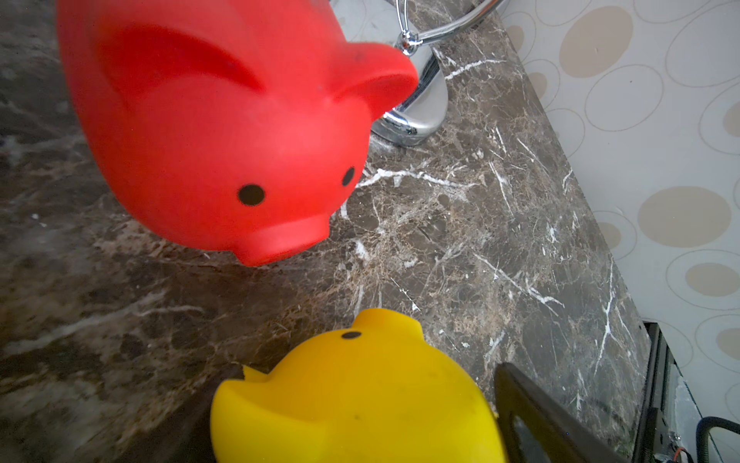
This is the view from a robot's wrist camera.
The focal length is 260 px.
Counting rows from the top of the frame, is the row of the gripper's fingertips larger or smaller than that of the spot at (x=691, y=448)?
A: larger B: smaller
B
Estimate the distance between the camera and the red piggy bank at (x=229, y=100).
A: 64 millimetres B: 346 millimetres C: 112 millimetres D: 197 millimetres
A
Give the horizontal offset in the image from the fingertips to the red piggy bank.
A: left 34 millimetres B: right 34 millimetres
A
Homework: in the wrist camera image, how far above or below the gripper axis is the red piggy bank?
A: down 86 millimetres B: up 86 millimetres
B
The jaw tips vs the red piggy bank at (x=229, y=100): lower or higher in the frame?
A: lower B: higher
A
